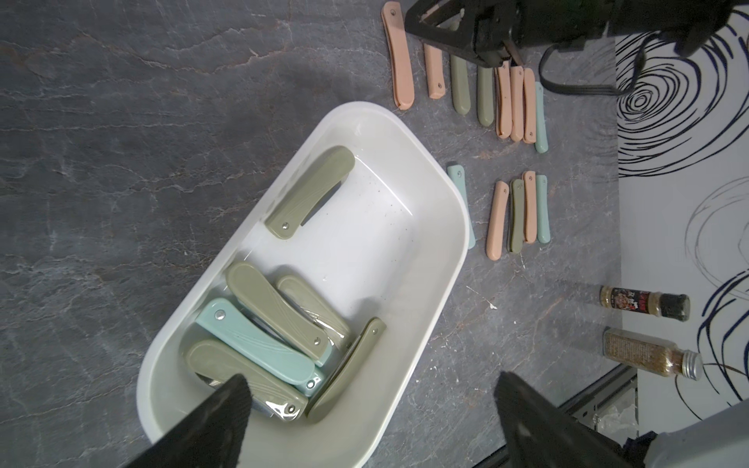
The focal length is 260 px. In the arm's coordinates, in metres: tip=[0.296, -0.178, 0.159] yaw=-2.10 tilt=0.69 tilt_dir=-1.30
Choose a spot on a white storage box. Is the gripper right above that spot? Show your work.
White storage box: at (445, 202)
Spot straight below the gripper: (289, 305)
Offset right in the image ≈ 0.135 m
Offset up in the image ≈ 0.081 m
Image right, in the arm's axes = (cos(yaw), sin(yaw)) = (cos(-2.10), sin(-2.10)) = (-0.505, -0.863)
Image up, in the arm's axes = (-sin(yaw), cos(yaw)) = (0.863, -0.505)
Move = offset right × image right + offset up × image up = 0.135 × (-0.505, -0.863) + 0.081 × (0.863, -0.505) = (0.002, -0.157) m
Target = tip + move = (0.296, -0.178) + (0.002, -0.157) = (0.298, -0.335) m
Length of the move = √(0.002² + (-0.157)²) = 0.157 m
Lined up (within 0.02 m)? 0.157 ≥ 0.02, so no
